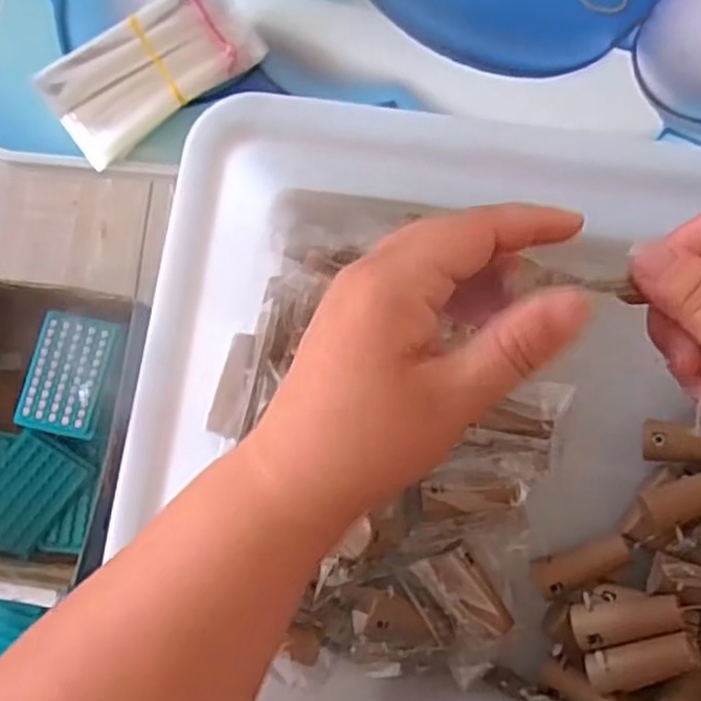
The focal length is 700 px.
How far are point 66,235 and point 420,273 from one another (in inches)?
33.72

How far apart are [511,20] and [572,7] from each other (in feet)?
0.113

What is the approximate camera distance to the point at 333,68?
39.0cm

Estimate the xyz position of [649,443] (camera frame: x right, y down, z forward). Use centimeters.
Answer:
(15.5, 4.8, 36.6)

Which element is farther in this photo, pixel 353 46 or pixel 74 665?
pixel 353 46

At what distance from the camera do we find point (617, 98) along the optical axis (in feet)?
1.214

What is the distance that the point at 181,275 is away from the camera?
30.5 centimetres

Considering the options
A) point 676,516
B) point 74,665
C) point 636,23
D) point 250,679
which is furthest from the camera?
point 636,23

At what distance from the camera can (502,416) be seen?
0.376 metres

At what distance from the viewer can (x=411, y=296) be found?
8.88 inches

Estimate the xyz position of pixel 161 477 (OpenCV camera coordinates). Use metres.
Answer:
(-0.080, 0.054, 0.303)

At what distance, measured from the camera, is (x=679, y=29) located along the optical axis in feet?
1.238

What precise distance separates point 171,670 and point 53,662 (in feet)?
0.134

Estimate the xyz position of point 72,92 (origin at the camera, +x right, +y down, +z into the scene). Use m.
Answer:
(-0.147, -0.137, 0.370)

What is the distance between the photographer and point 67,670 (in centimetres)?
23.5

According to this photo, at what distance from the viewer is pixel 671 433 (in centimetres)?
36.4

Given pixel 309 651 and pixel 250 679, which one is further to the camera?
pixel 309 651

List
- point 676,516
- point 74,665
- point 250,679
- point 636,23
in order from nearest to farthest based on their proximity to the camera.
point 74,665, point 250,679, point 676,516, point 636,23

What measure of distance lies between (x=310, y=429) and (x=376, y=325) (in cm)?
4.0

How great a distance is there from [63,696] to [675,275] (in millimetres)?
248

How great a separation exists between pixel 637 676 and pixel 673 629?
0.093 ft

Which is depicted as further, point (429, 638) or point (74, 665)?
point (429, 638)

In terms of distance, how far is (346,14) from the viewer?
0.391 metres
